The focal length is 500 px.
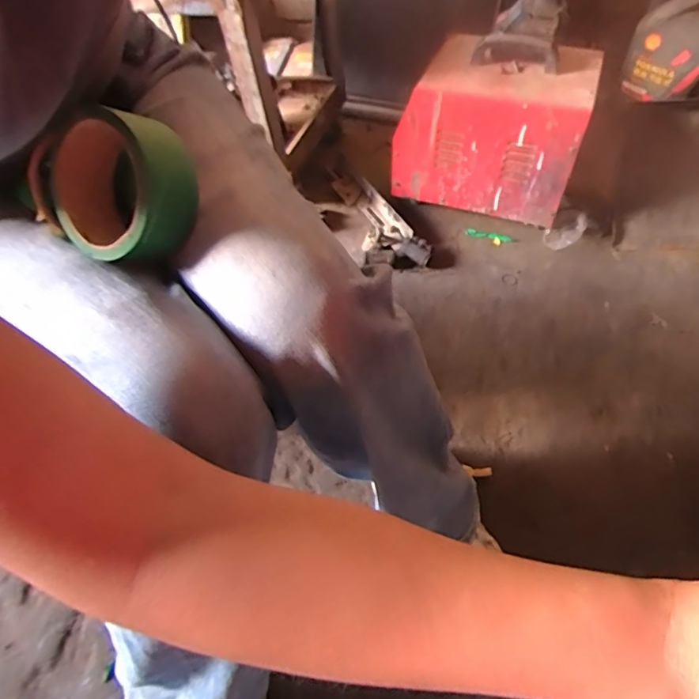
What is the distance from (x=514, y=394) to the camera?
0.825m

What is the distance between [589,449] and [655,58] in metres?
0.869

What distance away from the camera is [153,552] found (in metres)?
0.194

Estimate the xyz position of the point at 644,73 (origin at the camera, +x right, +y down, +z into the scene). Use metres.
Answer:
(0.640, -0.601, 1.097)

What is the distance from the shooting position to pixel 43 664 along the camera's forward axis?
1.967ft

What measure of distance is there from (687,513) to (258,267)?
0.684m

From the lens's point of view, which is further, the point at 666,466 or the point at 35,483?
the point at 666,466

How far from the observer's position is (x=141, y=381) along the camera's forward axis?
0.895 ft

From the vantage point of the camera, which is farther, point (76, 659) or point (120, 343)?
point (76, 659)

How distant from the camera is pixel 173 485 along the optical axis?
218 millimetres

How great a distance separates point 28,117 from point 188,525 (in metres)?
0.224

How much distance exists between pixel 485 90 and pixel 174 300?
760mm

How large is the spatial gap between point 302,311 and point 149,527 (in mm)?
155

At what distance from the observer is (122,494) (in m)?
0.199

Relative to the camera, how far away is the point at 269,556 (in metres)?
0.199

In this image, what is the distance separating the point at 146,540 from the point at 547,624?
16.0 centimetres

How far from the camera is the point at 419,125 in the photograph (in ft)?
3.095

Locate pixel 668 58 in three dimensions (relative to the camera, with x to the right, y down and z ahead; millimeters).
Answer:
(664, -605, 1051)

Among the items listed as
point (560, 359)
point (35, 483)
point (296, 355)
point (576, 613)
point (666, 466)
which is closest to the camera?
point (35, 483)

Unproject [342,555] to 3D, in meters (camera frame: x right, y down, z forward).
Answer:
(-0.003, 0.084, 0.206)

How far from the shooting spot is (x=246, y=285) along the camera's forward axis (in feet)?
1.039

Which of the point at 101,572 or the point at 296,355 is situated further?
the point at 296,355

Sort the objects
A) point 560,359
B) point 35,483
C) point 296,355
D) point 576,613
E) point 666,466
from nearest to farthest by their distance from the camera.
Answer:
1. point 35,483
2. point 576,613
3. point 296,355
4. point 666,466
5. point 560,359
